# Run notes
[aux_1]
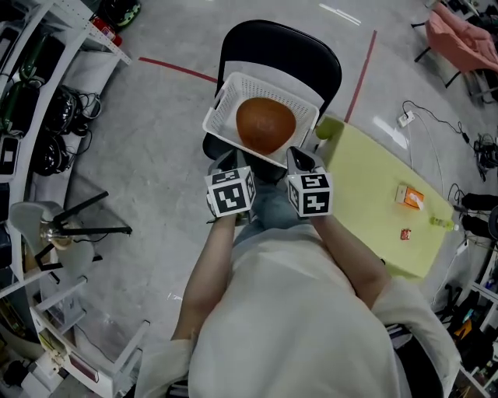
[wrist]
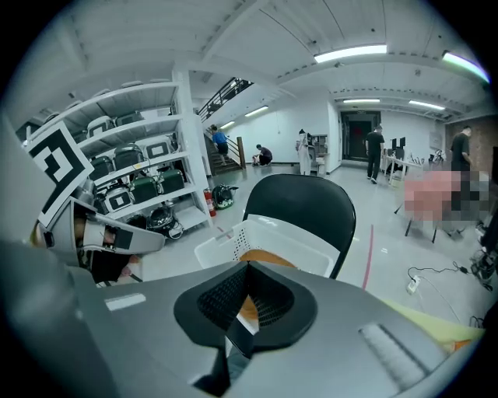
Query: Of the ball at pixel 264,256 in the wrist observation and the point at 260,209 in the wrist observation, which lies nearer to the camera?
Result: The ball at pixel 264,256 in the wrist observation
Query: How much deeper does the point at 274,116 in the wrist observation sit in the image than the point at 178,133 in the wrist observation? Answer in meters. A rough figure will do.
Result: 2.5 metres
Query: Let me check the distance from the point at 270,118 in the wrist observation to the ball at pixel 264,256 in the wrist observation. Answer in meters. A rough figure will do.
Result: 5.2 metres
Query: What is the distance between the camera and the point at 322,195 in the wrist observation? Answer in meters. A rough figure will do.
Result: 0.3 metres
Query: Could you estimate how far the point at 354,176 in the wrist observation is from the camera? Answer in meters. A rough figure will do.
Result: 2.9 metres
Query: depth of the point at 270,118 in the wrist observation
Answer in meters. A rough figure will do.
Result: 4.1 metres
